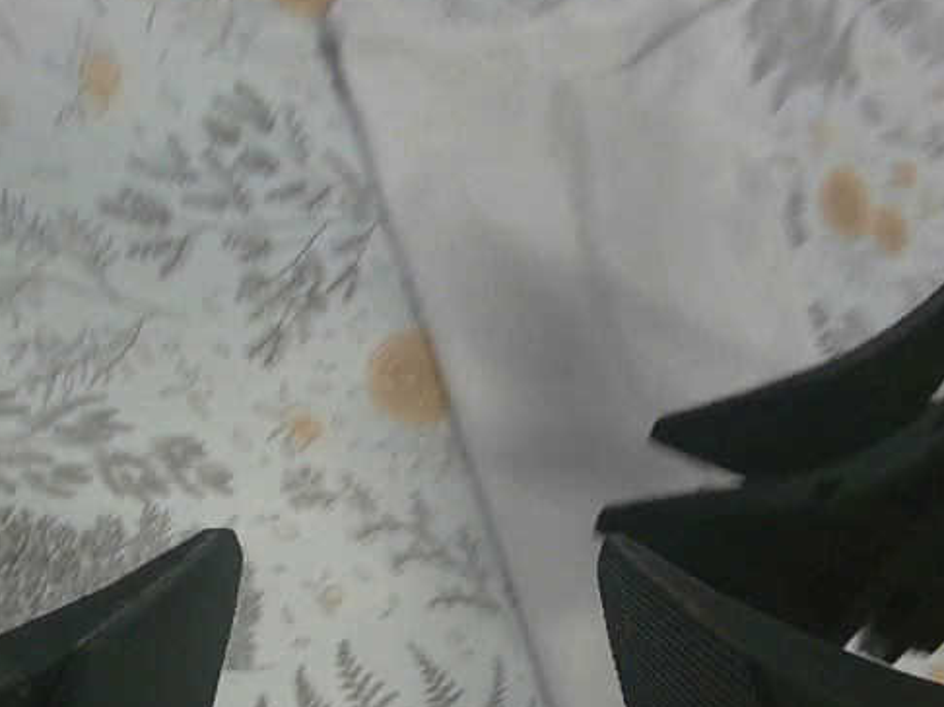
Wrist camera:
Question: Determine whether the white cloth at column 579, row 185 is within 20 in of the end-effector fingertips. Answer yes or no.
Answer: yes

